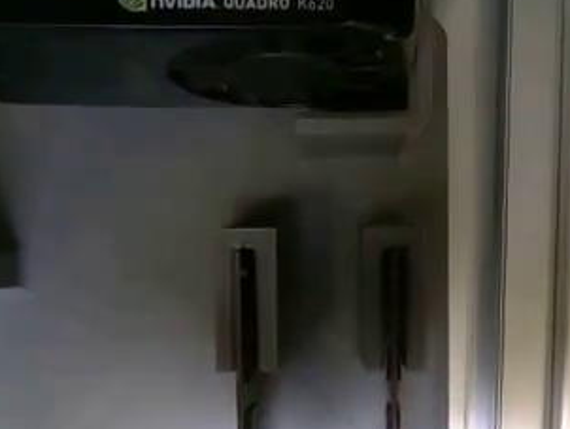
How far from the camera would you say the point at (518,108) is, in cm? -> 20.4
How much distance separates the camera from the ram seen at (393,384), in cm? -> 19.7
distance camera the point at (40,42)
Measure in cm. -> 14.1
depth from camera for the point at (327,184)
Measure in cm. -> 20.1
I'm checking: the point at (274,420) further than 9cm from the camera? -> Yes.
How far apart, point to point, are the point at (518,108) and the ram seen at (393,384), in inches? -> 3.2
